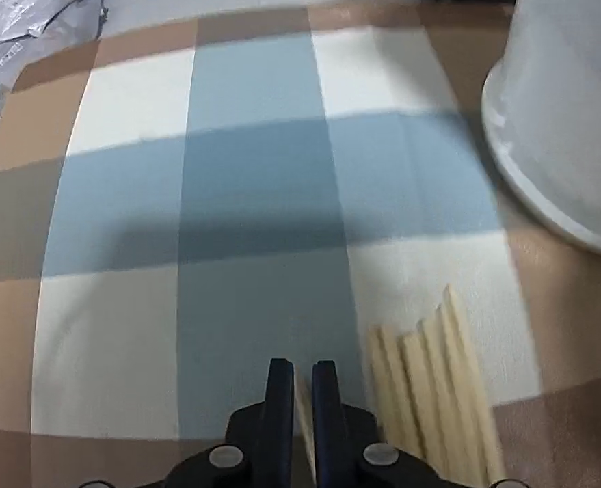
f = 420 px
* **point (267, 254) distance from lens:** 15.8 centimeters
* **point (321, 272) distance from lens:** 15.4 centimeters
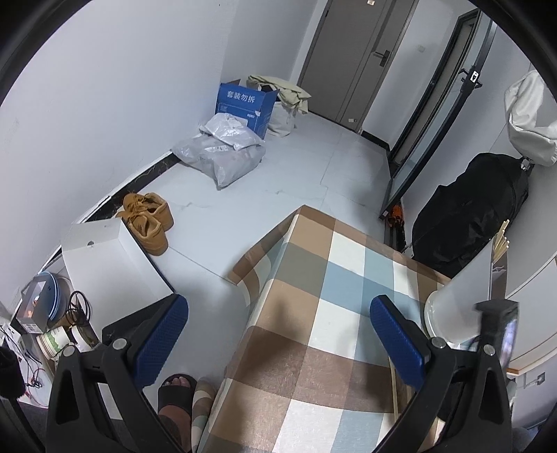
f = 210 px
* **point (242, 393) distance from lens:** 15.5 centimeters
* **point (297, 304) distance from lens:** 23.0 centimeters
